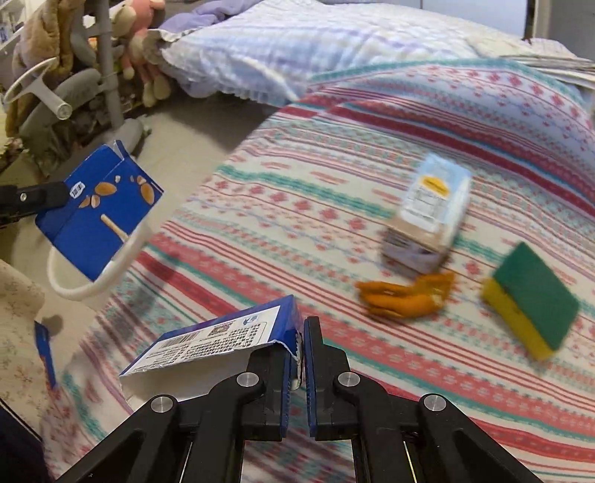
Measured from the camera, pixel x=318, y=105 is 36.5cm away.
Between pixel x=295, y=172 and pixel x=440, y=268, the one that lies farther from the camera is pixel x=295, y=172.
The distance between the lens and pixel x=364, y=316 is 17.8cm.
